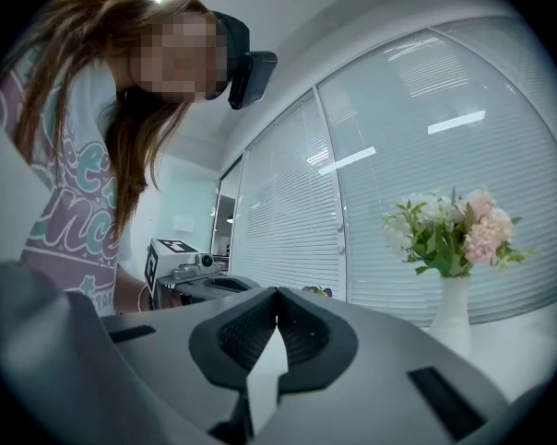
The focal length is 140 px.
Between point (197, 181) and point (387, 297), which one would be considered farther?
point (197, 181)

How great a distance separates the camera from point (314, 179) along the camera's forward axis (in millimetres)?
754

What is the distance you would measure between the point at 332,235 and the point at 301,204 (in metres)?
0.28

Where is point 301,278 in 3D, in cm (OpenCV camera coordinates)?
(12.0, 29.7, 69.7)

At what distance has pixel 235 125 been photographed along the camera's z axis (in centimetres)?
227.0

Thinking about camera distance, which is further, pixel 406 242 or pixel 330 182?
pixel 330 182

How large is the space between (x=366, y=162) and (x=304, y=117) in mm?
690

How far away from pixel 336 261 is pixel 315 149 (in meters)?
0.65

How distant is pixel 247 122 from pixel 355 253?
7.417 feet

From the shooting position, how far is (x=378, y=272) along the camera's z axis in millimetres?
437

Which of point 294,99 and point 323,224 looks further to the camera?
point 294,99

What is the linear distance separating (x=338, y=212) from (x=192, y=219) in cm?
213.2

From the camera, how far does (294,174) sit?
0.89m

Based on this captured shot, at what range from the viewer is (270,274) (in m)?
0.89

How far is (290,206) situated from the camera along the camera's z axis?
87.2cm

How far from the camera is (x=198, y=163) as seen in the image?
87.03 inches

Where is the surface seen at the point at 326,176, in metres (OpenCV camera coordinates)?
(0.255, -0.244, 0.693)

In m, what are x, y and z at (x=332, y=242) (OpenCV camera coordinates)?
(0.247, 0.093, 0.608)

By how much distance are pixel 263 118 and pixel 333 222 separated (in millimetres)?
1561

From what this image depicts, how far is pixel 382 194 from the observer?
0.47 metres

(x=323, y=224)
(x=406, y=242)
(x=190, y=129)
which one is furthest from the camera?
(x=190, y=129)

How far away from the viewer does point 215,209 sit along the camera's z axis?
222.4 centimetres

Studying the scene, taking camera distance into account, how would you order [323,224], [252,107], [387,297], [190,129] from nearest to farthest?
[387,297] → [323,224] → [252,107] → [190,129]
